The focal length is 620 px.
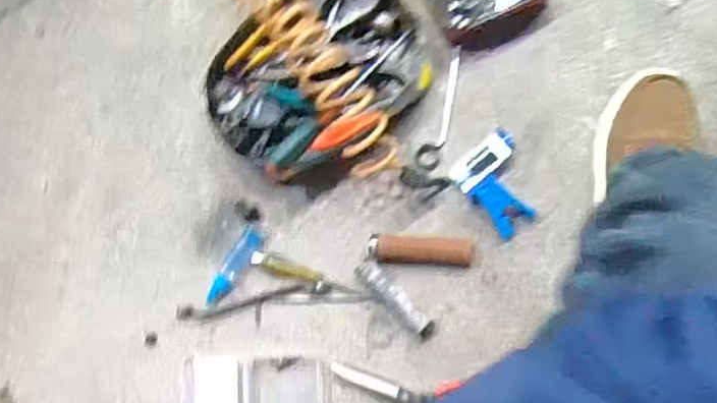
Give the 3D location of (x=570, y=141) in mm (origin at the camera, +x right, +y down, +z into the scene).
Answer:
(282, -79, 814)

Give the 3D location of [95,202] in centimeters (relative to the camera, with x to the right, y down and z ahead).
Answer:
(-39.8, 0.1, 93.9)

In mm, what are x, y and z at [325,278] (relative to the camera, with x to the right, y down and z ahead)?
(-47, 109, 873)

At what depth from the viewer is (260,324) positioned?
865 millimetres

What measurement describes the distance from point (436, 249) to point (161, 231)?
0.405 m

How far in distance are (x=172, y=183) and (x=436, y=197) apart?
390 millimetres

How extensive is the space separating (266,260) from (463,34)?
41.6cm

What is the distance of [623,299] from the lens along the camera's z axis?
285 millimetres

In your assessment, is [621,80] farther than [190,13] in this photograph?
No

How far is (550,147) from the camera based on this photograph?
2.671ft

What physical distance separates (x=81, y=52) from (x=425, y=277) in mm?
634

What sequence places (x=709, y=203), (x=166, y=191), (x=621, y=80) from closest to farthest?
1. (x=709, y=203)
2. (x=621, y=80)
3. (x=166, y=191)

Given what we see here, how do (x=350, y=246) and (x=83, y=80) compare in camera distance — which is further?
(x=83, y=80)

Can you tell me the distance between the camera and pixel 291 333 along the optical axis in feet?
2.819

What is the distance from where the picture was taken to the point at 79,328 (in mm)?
918

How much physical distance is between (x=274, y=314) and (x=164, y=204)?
0.236m

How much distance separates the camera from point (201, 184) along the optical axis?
0.904m

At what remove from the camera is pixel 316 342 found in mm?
853

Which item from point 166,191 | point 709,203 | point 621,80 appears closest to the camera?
point 709,203

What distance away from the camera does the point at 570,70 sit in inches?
32.66

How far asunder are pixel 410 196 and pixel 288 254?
19.2 cm

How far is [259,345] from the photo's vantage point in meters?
0.859
